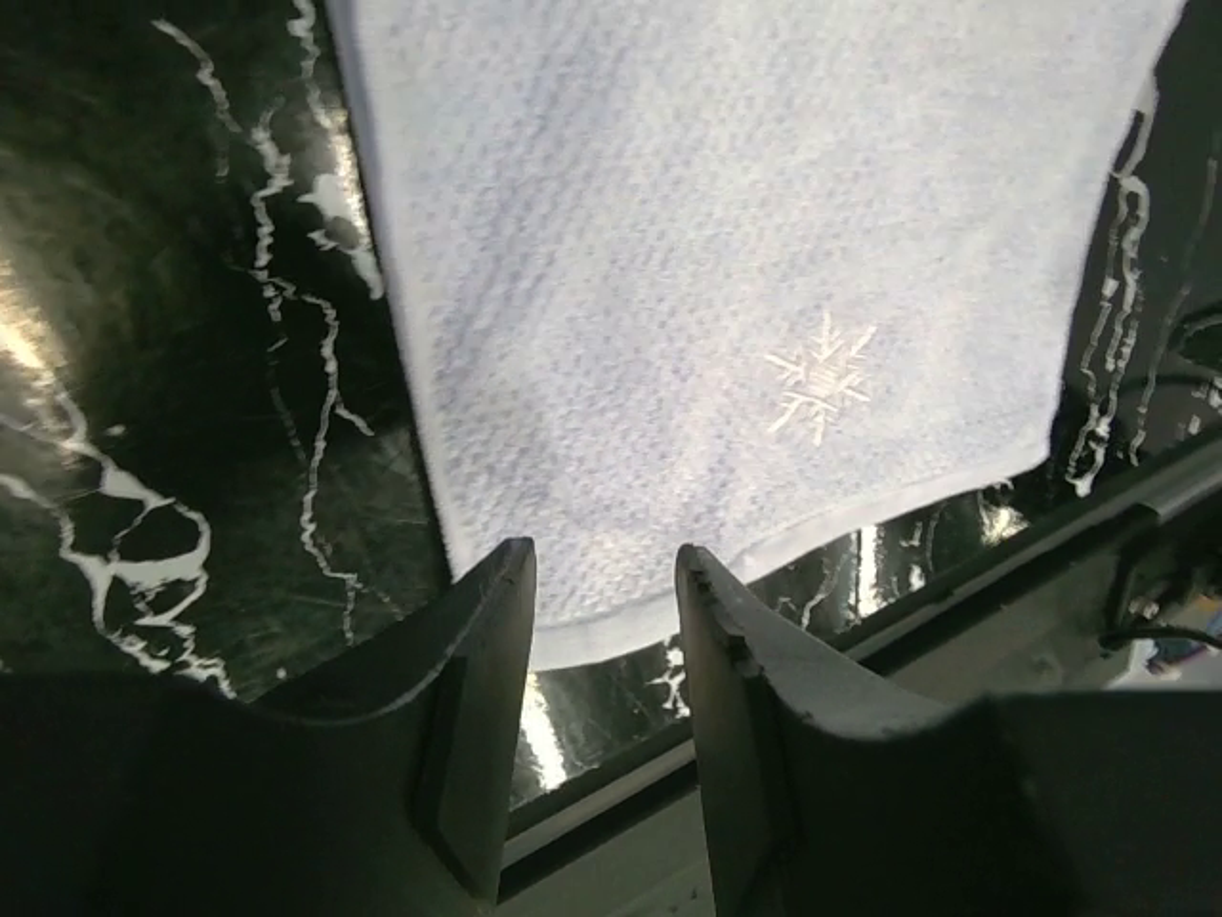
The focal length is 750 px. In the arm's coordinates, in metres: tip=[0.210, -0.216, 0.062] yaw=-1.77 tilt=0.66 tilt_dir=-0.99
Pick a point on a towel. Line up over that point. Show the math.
Towel: at (732, 258)
Going straight down, the gripper lands at: (506, 464)
Error right in the image ≈ 0.065 m
Error up in the image ≈ 0.049 m
Image right, in the arm's axes = (cos(yaw), sin(yaw)) = (cos(-1.77), sin(-1.77)) = (-0.198, -0.980)
Image up, in the arm's axes = (-sin(yaw), cos(yaw)) = (0.980, -0.198)
Move = error right × image right + error up × image up = 0.065 × (-0.198, -0.980) + 0.049 × (0.980, -0.198) = (0.035, -0.073) m
New position = tip + move = (0.210, -0.216) + (0.035, -0.073) = (0.245, -0.289) m
Distance to move = √(0.035² + (-0.073)²) = 0.081 m
Lined up already (within 0.02 m)? 0.081 ≥ 0.02, so no
